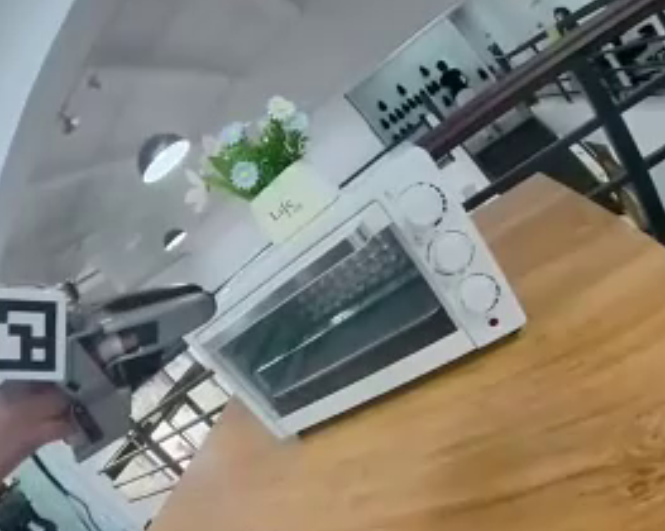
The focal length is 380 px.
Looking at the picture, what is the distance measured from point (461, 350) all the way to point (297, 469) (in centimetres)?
31.2

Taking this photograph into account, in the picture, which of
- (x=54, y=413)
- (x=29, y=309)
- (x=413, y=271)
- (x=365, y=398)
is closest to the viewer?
(x=29, y=309)

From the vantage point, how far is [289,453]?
60.2 cm

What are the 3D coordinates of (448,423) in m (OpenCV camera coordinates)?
(0.148, 0.188, 0.441)

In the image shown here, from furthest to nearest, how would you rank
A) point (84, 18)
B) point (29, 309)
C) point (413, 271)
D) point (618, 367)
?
point (84, 18) > point (413, 271) > point (618, 367) > point (29, 309)

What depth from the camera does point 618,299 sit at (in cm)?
43.3

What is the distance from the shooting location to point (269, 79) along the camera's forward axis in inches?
212.69

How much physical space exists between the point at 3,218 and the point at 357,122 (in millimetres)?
5504

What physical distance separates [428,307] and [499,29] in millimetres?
5650

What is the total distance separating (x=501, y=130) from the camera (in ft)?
15.952

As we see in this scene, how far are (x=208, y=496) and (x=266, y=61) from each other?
19.105 feet

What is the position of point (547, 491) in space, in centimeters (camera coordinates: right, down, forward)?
(19.7, 18.7, 28.4)

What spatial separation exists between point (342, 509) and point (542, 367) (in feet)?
0.971

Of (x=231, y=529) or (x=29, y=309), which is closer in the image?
(x=29, y=309)

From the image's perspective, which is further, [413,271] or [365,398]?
[365,398]

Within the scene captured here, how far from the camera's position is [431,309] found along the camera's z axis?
1.676 ft

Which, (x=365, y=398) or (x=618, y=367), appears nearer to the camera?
(x=618, y=367)

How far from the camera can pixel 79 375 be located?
237 mm

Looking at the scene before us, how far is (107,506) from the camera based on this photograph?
213.0 centimetres

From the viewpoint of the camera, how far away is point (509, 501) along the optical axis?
0.297 meters

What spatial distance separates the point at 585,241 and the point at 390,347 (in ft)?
1.214

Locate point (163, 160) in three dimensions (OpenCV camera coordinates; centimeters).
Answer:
(-142.8, -95.7, 313.4)

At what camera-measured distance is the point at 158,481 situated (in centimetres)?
248.9
